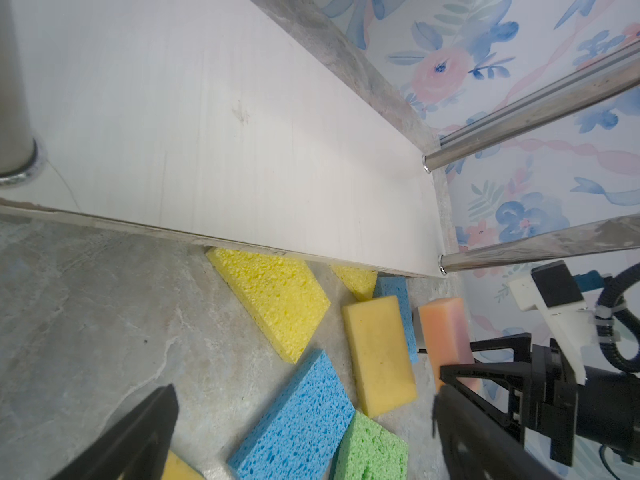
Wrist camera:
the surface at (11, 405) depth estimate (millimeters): 125
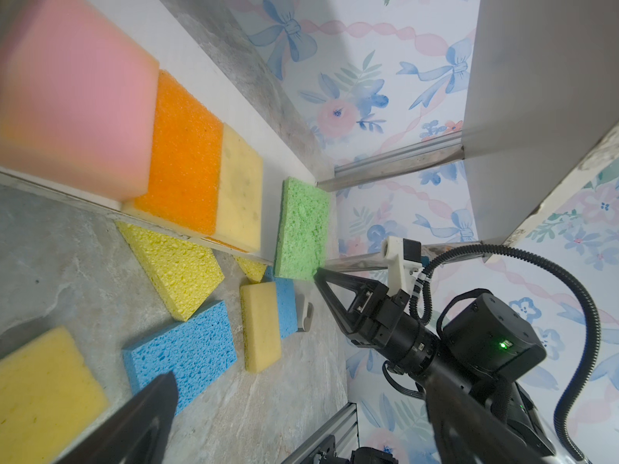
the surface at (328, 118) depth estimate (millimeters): 746
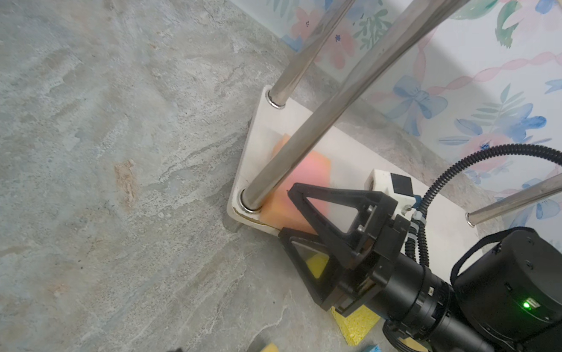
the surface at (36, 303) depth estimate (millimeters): 255
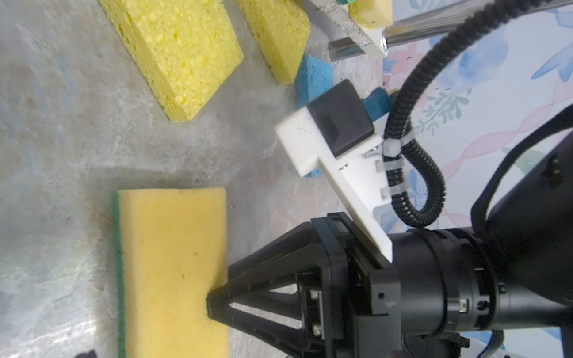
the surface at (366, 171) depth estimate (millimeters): 159
